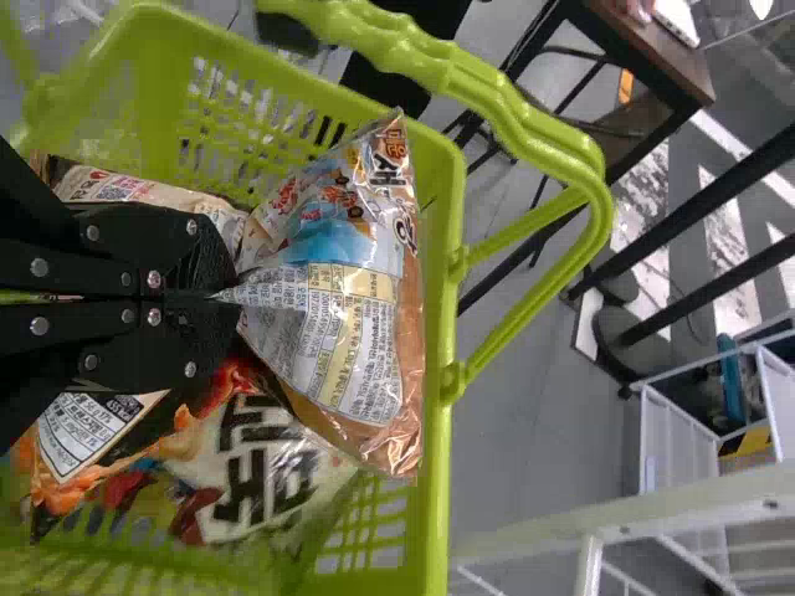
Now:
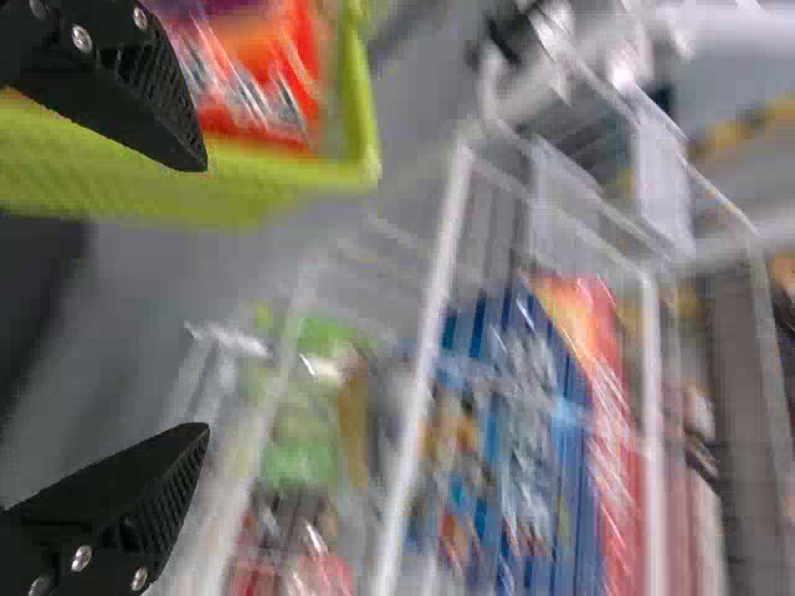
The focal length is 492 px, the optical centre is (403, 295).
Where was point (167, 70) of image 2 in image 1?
moved
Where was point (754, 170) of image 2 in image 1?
out of view
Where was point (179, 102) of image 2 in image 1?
moved
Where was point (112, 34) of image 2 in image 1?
on the gripper
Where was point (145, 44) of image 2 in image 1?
on the gripper
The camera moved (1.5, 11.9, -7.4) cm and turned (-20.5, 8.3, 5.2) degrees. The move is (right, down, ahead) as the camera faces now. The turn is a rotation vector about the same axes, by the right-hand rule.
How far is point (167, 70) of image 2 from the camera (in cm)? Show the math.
Match in image 1: it moved, so can't triangulate
Estimated depth ~ 12.6 cm
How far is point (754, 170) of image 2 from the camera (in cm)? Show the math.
Match in image 1: out of view, so can't triangulate
Estimated depth ~ 163.8 cm
